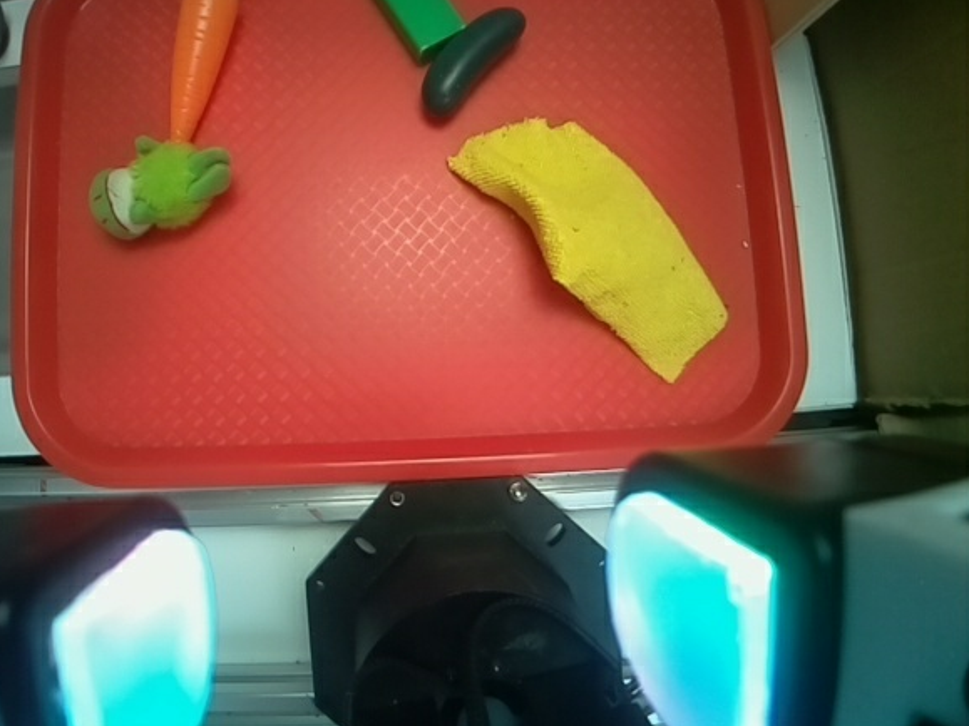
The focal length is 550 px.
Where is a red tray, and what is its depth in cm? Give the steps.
Location: (409, 415)
Opposite edges: (15, 209), (790, 209)
Size in pixels = 790 − 15 = 775 px
True size ≈ 39.5 cm
Distance from the camera = focal length × true size / size in pixels = 550 × 39.5 / 775 = 28.0 cm
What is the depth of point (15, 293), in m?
0.26
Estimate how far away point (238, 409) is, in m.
0.27
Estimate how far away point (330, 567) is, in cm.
24.7
